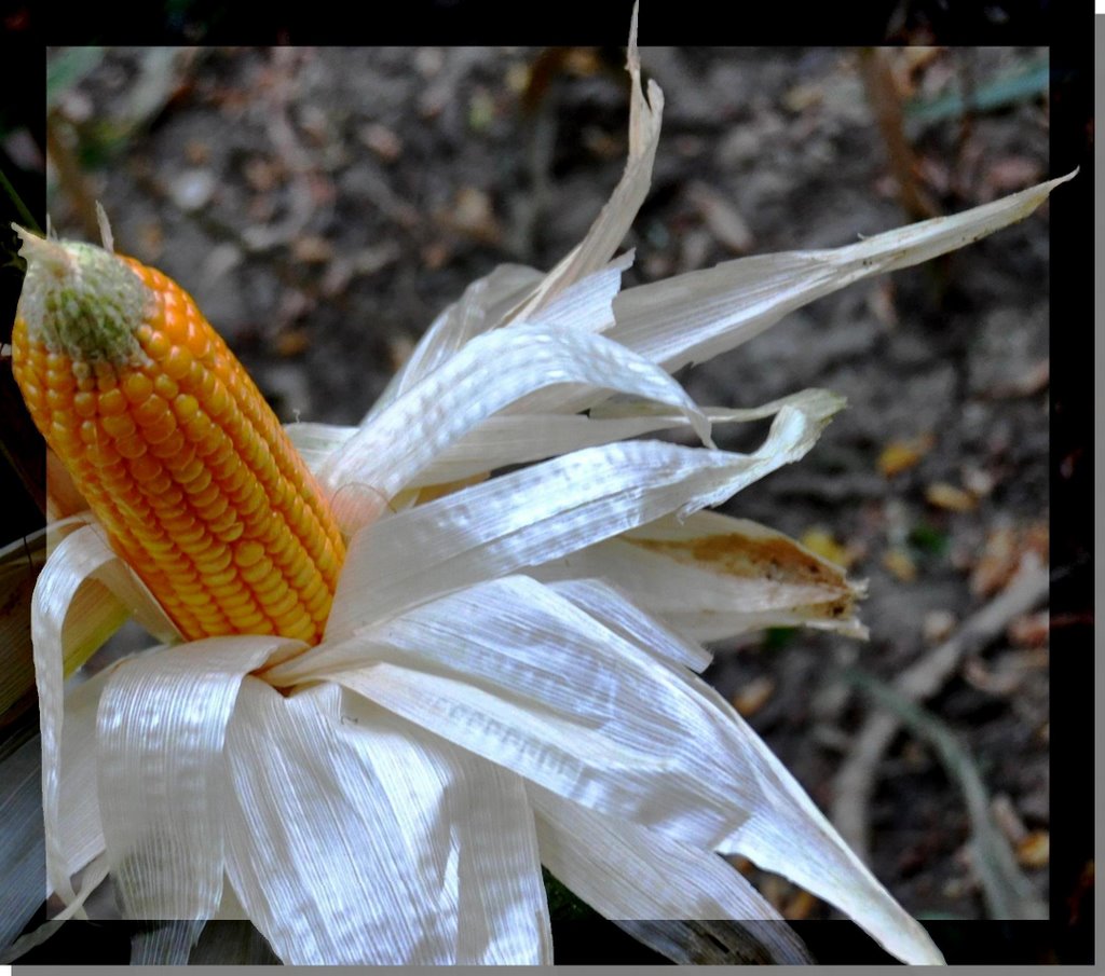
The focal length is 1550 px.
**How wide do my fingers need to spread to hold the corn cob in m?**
0.045

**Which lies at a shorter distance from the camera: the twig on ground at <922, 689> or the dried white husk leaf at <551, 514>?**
dried white husk leaf

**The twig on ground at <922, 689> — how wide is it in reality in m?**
0.015

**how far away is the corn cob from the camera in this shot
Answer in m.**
0.341

